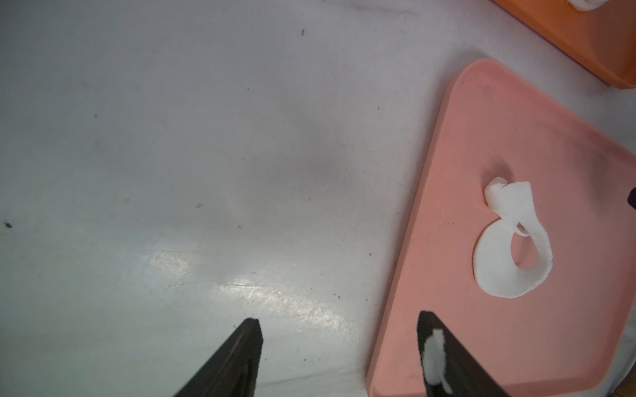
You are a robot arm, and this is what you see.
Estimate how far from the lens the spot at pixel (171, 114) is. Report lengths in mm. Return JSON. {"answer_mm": 113}
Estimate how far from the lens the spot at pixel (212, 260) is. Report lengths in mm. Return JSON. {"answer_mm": 131}
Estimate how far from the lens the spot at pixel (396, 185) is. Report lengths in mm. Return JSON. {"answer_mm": 162}
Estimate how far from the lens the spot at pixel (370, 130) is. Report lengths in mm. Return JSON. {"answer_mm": 148}
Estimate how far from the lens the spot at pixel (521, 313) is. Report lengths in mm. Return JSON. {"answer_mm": 233}
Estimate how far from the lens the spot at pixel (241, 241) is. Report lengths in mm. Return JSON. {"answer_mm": 134}
